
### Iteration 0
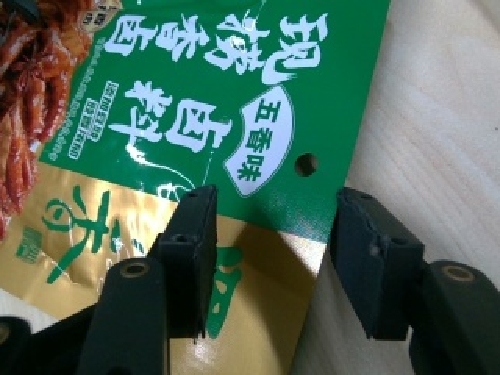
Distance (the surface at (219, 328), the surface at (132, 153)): 0.075 meters
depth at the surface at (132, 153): 0.136 meters
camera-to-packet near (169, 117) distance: 0.135 meters

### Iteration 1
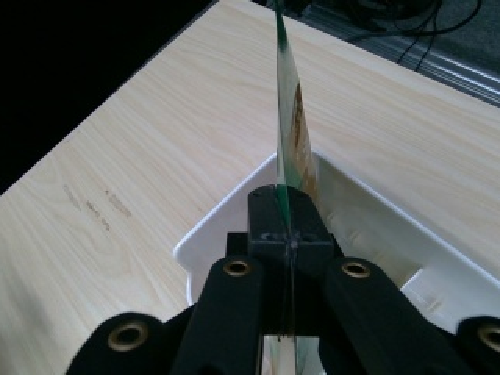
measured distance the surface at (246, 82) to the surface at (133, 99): 0.150 meters
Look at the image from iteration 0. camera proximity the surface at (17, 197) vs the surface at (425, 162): the surface at (425, 162)
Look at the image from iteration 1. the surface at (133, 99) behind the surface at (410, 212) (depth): 0.135 meters

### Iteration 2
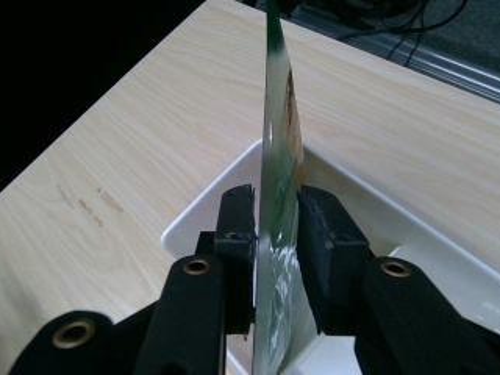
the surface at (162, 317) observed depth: 0.055 meters
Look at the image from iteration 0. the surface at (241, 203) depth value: 0.117 meters
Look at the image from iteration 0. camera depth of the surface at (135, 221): 0.132 meters

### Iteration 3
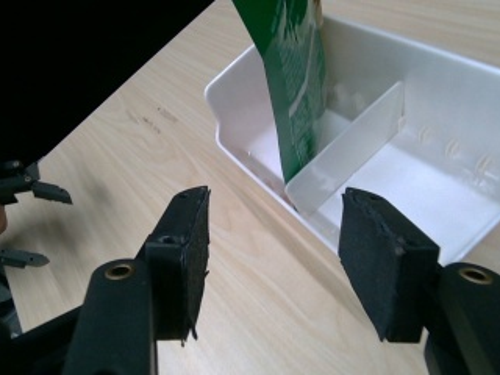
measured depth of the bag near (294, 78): 0.198 meters

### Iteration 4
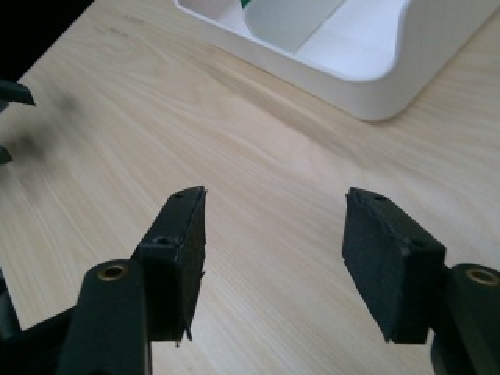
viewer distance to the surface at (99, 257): 0.268 meters
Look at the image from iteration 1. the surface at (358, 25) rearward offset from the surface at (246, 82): 0.900 meters
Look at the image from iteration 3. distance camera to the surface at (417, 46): 0.240 meters
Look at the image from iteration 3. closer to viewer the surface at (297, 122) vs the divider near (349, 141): the surface at (297, 122)
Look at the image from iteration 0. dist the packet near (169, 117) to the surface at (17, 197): 0.084 meters
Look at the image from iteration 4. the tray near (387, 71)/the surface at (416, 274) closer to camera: the surface at (416, 274)
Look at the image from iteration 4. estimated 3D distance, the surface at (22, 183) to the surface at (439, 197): 0.397 meters
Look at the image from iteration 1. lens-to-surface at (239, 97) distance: 0.398 meters
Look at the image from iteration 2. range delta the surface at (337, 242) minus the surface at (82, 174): -0.333 meters
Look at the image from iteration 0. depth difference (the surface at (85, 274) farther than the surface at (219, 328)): 0.026 meters
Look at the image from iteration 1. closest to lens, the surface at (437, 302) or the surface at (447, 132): the surface at (437, 302)
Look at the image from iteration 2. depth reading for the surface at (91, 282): 0.339 meters
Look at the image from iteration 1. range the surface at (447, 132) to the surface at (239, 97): 0.219 meters
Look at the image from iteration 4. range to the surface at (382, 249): 0.079 meters
